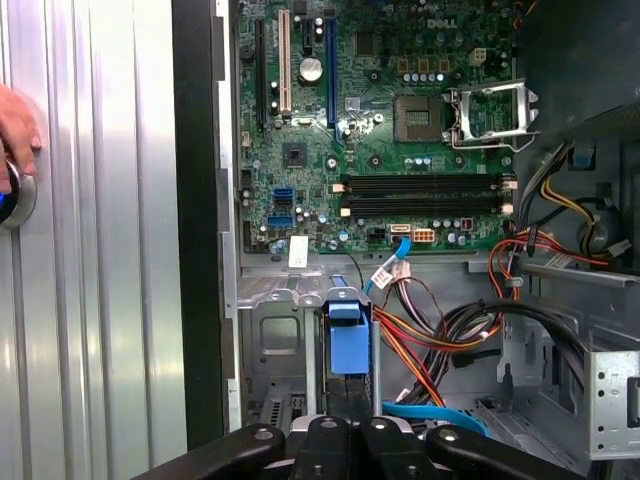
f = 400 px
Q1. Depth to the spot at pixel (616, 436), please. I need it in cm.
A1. That's 21.7 cm.

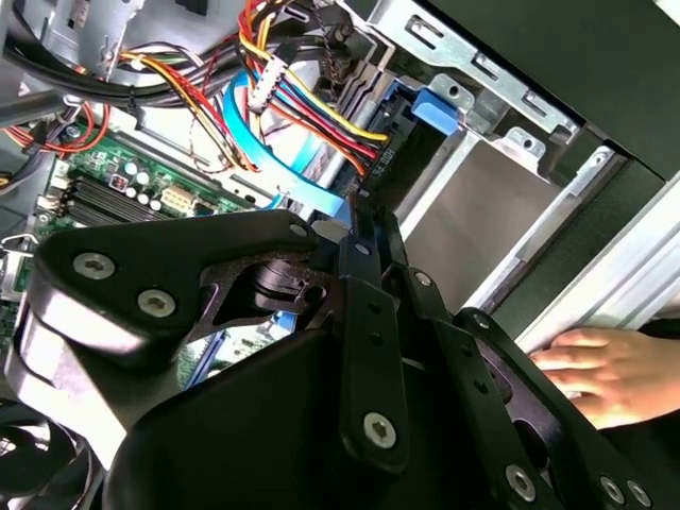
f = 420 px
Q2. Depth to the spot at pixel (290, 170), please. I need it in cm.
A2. That's 15.3 cm.

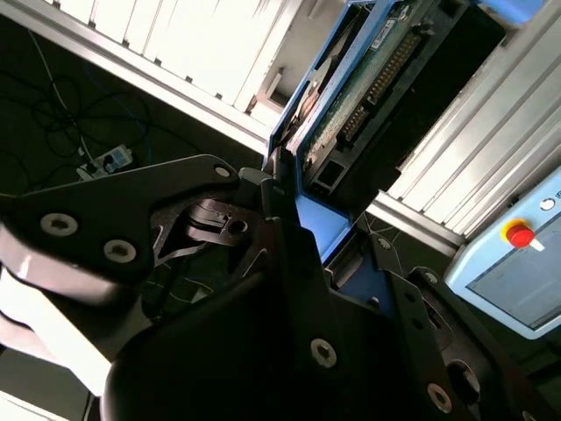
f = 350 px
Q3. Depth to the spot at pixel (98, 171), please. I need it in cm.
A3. That's 138.2 cm.

